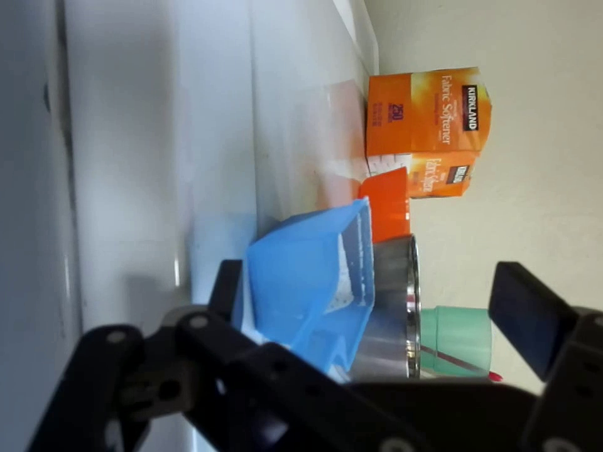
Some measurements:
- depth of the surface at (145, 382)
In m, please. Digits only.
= 0.108
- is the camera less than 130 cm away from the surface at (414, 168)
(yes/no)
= yes
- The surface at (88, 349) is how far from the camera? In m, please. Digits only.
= 0.101
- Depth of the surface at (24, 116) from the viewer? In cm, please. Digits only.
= 14.9
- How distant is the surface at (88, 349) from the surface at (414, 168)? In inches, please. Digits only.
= 20.1
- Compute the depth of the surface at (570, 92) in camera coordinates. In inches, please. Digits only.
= 30.1
